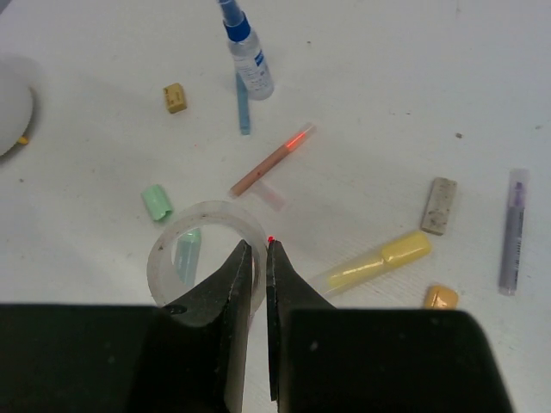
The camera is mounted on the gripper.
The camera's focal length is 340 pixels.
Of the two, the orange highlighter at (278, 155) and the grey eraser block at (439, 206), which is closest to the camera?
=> grey eraser block
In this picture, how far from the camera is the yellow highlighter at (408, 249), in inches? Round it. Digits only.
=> 12
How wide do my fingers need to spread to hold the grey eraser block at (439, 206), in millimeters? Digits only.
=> 20
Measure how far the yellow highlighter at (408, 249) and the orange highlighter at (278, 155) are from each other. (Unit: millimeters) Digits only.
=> 164
